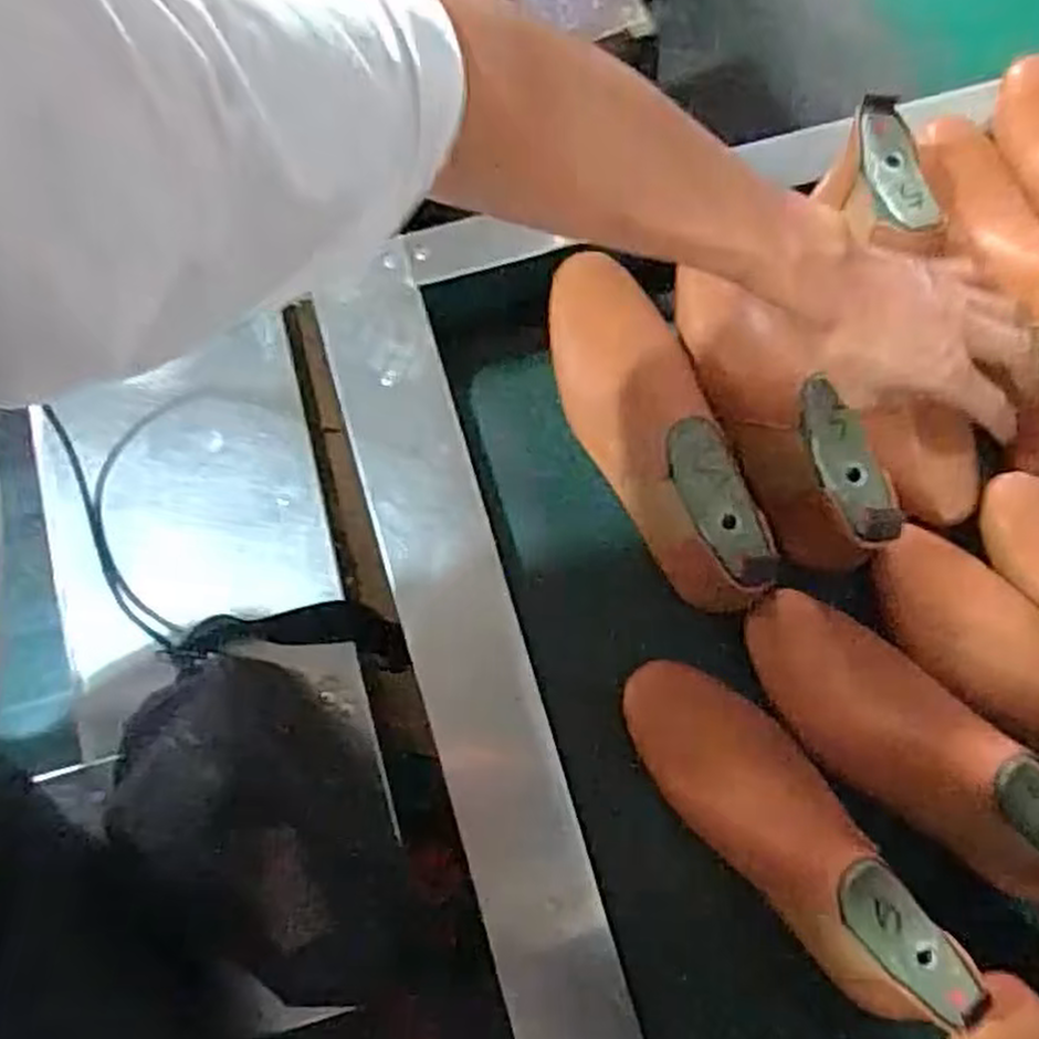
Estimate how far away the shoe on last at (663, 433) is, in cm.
59.3
